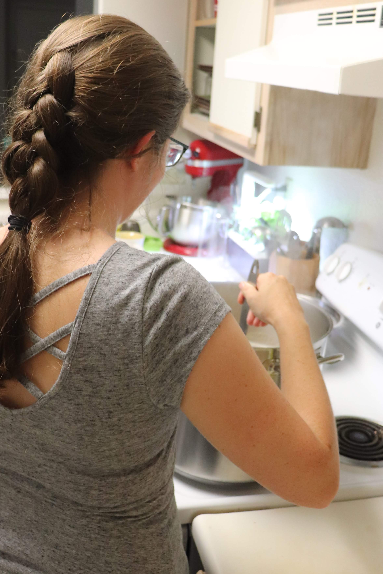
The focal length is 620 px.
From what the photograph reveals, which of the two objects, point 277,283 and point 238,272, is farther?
point 238,272

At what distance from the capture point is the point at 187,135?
2.51m

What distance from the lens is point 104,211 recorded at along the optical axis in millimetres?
685

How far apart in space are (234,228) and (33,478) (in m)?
1.67

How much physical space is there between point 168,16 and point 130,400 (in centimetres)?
195

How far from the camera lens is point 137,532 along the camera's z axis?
72cm

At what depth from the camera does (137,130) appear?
0.67 meters

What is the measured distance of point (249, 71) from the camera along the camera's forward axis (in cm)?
127

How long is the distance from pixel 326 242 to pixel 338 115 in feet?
1.29

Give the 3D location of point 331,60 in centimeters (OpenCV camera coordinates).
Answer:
(23, -37, 101)

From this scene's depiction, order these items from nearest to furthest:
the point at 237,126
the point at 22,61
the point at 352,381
the point at 352,381, the point at 237,126, the point at 22,61

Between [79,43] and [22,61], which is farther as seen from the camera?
[22,61]

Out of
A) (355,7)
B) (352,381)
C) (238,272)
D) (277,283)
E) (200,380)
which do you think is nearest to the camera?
(200,380)

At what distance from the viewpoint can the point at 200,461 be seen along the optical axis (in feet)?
3.31

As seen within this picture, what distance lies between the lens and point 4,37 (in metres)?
2.86

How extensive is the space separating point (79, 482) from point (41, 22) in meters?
2.71

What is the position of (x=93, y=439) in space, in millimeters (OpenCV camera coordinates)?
(-101, 157, 633)

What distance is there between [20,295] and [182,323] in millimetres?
164

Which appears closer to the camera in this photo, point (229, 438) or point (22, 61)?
point (229, 438)

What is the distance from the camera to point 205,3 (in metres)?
2.22

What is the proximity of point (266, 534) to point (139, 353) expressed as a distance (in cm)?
48

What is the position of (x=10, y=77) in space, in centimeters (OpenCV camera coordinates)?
(-86, -99, 297)

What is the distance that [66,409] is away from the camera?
62 centimetres
